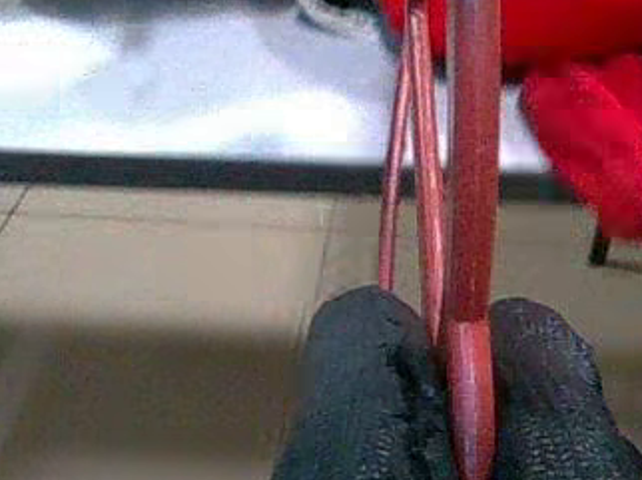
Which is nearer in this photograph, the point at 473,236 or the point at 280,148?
the point at 473,236

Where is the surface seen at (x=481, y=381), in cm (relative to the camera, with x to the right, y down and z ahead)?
(1.4, 1.2, 6.8)

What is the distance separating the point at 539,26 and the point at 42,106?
18.5 centimetres

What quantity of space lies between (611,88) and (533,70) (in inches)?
1.10

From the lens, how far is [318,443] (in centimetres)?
6.4

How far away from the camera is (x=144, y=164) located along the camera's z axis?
0.29m

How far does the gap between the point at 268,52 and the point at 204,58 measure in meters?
0.03

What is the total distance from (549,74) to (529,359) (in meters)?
0.22

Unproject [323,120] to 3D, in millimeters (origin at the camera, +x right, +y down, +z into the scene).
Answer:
(1, -43, 292)

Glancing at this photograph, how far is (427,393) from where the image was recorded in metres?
0.07

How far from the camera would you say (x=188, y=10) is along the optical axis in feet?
1.19

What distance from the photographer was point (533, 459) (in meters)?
0.06

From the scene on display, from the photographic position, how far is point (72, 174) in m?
0.29

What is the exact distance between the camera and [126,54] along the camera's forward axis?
0.34m

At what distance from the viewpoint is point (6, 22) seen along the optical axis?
14.28 inches

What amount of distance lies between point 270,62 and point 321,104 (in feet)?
0.13

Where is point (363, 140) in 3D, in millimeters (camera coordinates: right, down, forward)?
(15, -35, 281)

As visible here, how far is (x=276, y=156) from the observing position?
278 mm

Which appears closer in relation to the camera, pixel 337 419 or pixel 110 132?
pixel 337 419

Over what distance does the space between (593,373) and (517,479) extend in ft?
0.06
